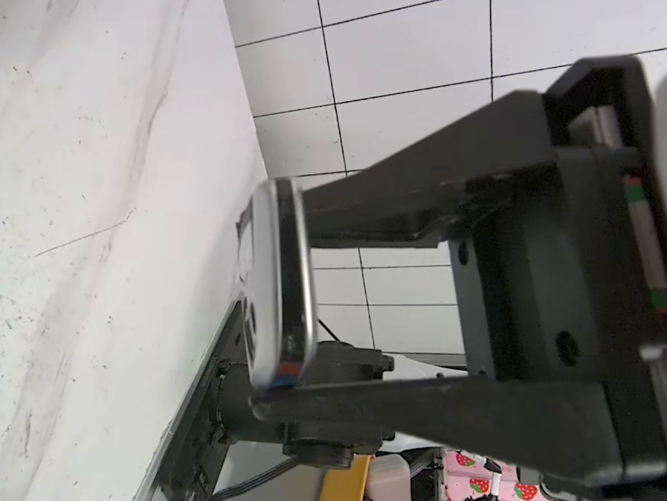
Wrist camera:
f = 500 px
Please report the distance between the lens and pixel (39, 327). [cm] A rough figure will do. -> Estimated at 24 cm.
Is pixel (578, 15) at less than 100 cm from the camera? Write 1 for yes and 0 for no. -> 1
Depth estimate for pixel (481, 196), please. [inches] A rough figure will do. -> About 6 in from the camera.
